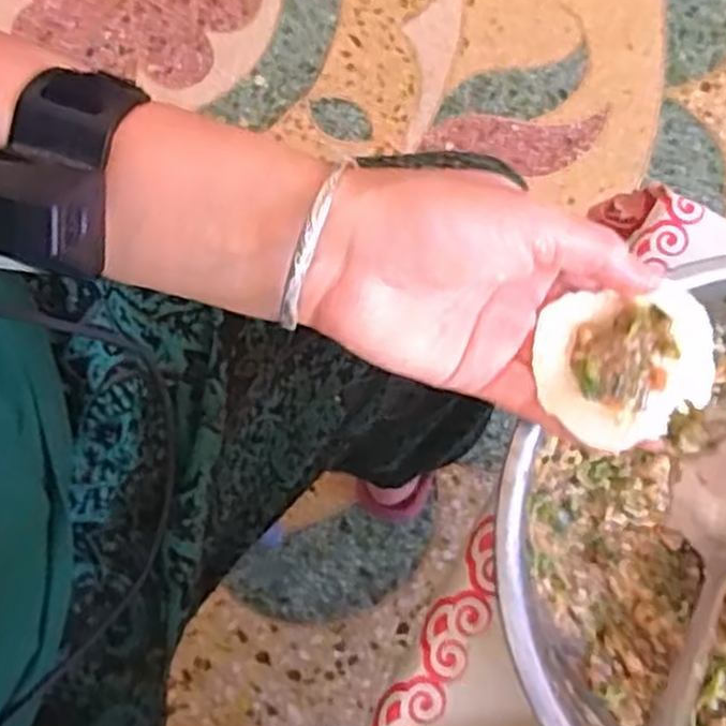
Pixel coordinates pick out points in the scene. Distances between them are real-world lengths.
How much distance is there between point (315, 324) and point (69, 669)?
29.3 cm

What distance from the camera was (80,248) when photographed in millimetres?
262

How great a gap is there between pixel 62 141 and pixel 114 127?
18mm

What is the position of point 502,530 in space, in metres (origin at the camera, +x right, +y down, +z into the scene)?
(0.056, 0.064, 0.339)

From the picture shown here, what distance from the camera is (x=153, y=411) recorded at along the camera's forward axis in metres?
0.488

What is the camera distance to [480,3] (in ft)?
3.738

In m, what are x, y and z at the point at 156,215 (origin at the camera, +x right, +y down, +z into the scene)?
(-0.069, -0.051, 0.285)

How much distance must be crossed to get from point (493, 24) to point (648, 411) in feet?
3.085

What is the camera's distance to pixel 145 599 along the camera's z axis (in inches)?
19.89

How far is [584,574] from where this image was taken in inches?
15.40

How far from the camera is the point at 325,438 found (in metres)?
0.547

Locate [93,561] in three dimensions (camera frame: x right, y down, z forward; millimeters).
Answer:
(-150, 109, 494)

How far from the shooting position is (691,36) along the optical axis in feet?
3.702

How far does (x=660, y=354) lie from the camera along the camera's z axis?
12.74 inches

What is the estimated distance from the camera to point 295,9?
3.733 ft

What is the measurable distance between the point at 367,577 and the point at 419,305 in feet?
2.473
